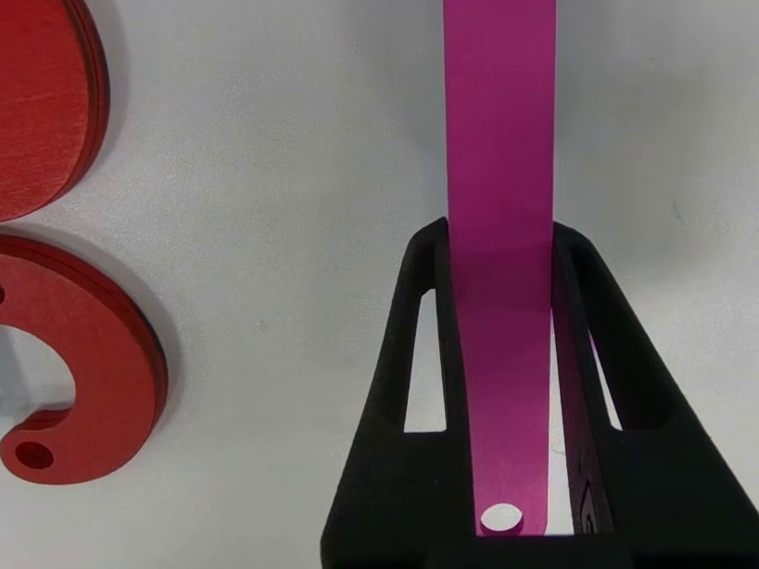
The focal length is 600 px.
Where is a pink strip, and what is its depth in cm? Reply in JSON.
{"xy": [498, 11], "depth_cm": 10.1}
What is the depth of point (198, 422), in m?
0.166
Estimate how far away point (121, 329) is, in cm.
14.4
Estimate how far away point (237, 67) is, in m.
0.127
